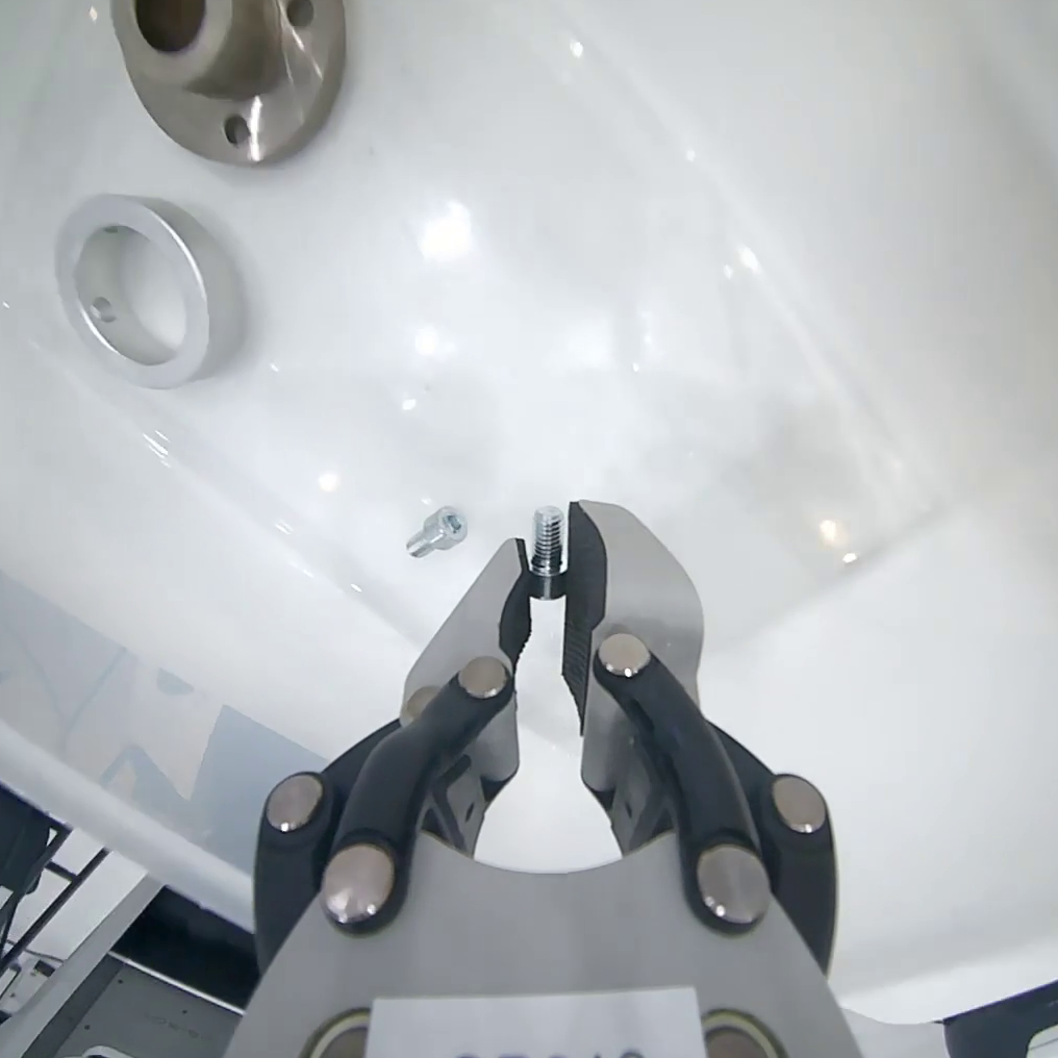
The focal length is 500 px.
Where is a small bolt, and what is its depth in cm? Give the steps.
Pixel: (548, 531)
Endpoints: (547, 506), (547, 600)
Size in pixels = 600 - 506 = 94 px
Actual size: about 2.2 cm
Distance from the camera = focal length * actual size / size in pixels = 500 * 2.2 / 94 = 11.7 cm
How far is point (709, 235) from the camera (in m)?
0.130
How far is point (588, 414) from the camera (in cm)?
15.9
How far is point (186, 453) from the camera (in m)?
0.183
